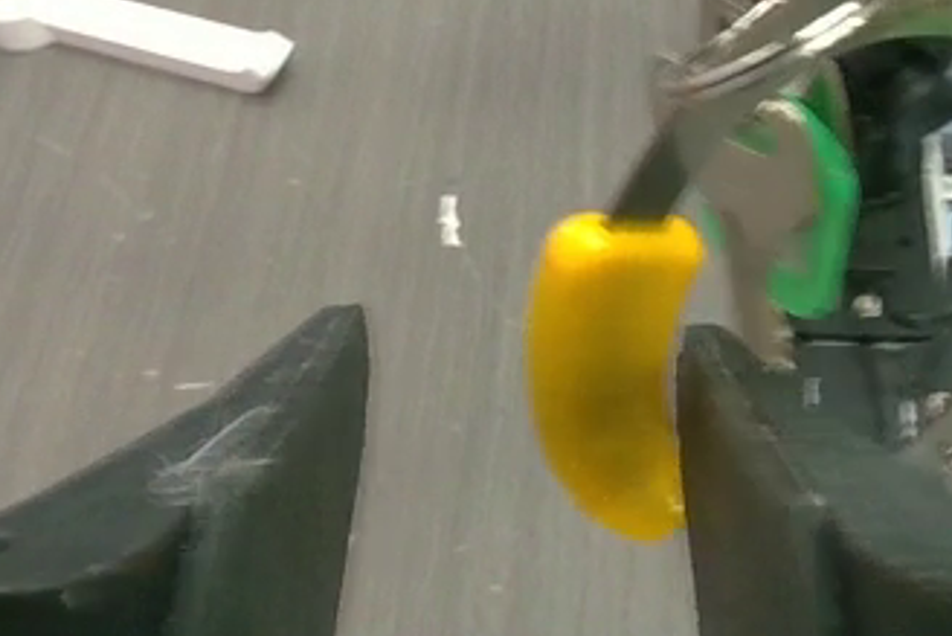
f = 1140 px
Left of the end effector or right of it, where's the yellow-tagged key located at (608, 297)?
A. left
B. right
B. right
